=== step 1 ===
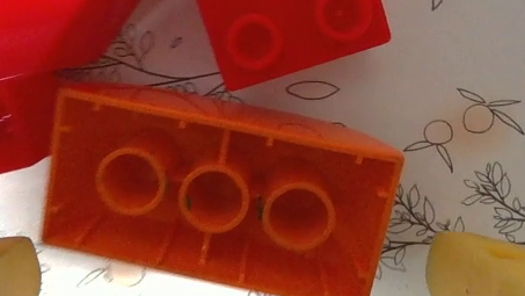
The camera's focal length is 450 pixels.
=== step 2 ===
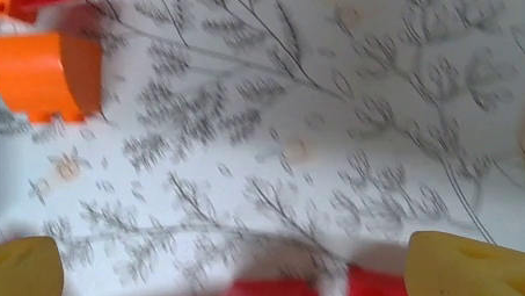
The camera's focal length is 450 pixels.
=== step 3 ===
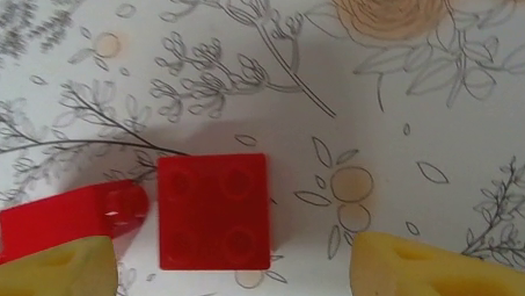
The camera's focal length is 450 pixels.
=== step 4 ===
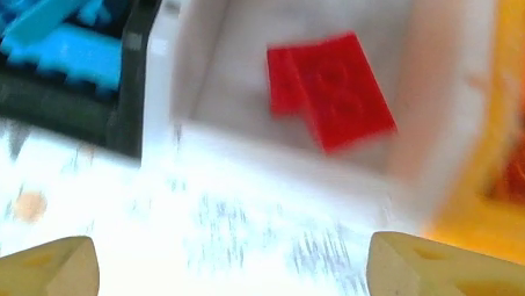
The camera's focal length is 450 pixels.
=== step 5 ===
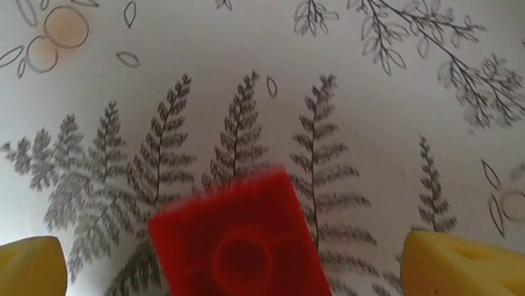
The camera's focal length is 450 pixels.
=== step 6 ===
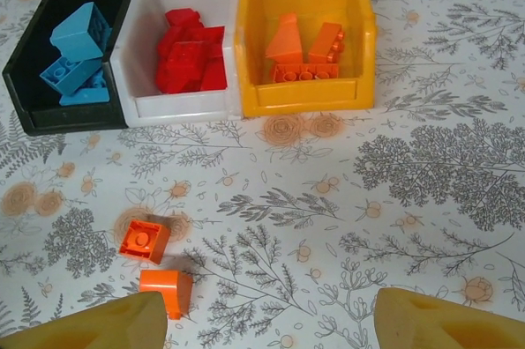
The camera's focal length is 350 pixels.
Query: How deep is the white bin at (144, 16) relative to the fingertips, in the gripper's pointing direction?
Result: approx. 13.4 inches
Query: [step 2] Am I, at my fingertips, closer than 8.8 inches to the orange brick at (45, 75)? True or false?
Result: true
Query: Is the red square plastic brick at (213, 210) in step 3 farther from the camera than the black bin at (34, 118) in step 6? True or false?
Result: false
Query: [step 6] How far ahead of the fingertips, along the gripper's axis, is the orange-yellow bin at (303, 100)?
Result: approx. 9.6 inches
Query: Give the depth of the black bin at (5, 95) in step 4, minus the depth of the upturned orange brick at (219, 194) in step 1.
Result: 4.3 inches
